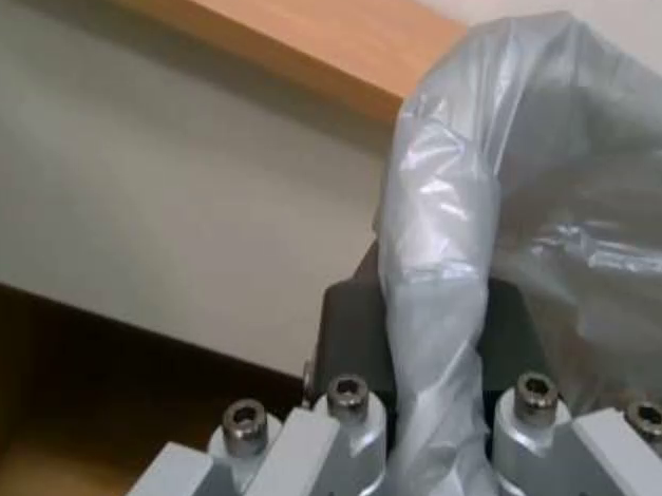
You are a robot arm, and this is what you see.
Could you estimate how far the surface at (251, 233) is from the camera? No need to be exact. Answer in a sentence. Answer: The z-distance from the camera to the surface at (251, 233) is 29cm.
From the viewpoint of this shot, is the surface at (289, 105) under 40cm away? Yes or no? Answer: Yes
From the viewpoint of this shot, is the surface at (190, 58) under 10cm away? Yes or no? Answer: No
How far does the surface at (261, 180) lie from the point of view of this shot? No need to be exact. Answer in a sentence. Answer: The surface at (261, 180) is at a depth of 27cm.
